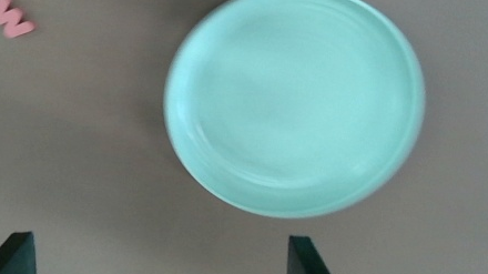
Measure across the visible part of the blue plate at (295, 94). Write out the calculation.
Physical size: about 20.0 cm
Edges: (164, 101), (424, 101)
Size in pixels = 424 - 164 = 260 px
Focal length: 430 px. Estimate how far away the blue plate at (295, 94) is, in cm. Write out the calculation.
Depth = focal length * physical size / size in pixels = 430 * 20.0 / 260 = 33.1 cm
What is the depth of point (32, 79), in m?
0.378
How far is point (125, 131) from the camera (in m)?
0.387
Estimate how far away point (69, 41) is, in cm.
36.2
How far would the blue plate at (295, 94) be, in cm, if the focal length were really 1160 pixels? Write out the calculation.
Depth = focal length * physical size / size in pixels = 1160 * 20.0 / 260 = 89.2 cm
